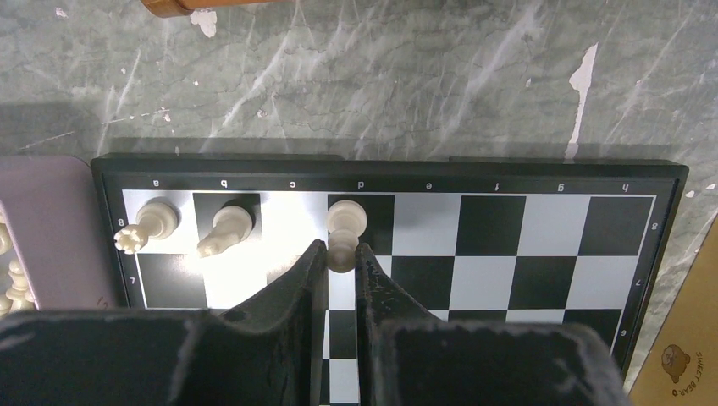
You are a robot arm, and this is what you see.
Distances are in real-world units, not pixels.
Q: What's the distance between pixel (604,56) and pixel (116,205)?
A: 241 mm
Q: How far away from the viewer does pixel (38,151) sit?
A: 180 mm
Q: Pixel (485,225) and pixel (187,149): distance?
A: 151 mm
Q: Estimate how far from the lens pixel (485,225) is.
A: 178 mm
